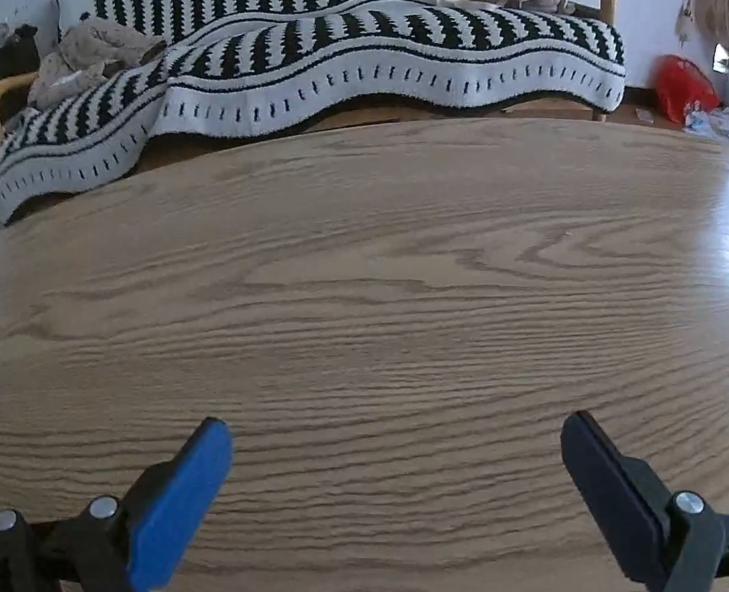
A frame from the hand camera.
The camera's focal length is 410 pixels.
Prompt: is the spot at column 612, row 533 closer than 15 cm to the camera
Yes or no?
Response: yes

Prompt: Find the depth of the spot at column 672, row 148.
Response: 31.3 cm

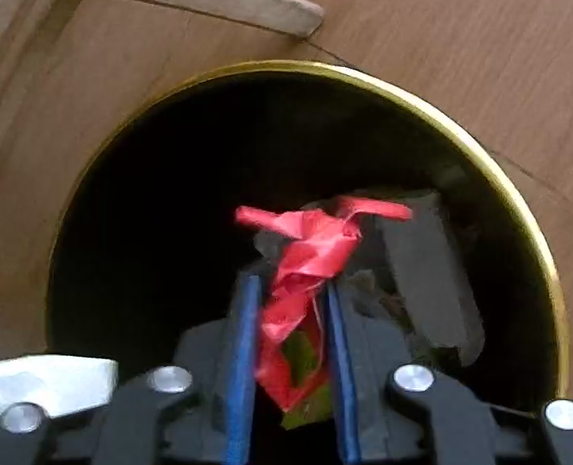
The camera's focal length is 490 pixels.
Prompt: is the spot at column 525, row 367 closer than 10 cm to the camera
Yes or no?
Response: no

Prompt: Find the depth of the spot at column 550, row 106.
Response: 38.4 cm

